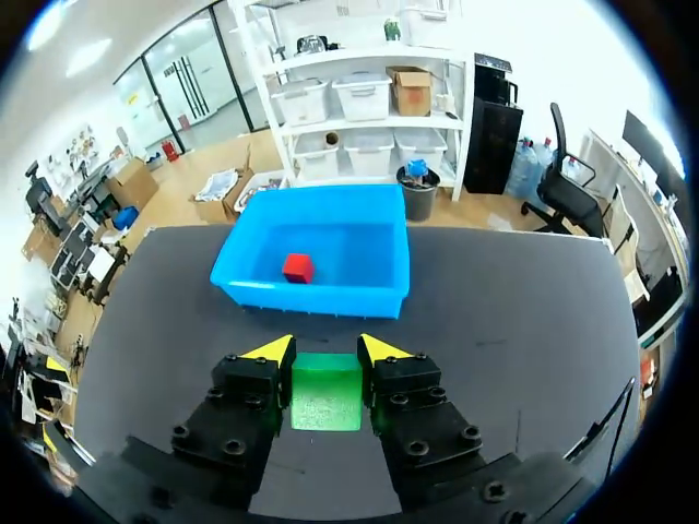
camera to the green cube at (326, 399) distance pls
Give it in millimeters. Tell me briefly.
Close to 86 millimeters.

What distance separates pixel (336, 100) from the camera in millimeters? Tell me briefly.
That's 1153 millimeters.

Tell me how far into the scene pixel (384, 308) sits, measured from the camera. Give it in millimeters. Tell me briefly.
The camera is 234 millimeters from pixel (384, 308).

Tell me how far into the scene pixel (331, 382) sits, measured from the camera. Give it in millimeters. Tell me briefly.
Pixel (331, 382) sits about 89 millimeters away.

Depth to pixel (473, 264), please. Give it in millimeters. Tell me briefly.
That's 279 millimeters.

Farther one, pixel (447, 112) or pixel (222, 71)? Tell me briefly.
The farther one is pixel (222, 71).

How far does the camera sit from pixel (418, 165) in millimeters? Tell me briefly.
It's roughly 1173 millimeters from the lens.

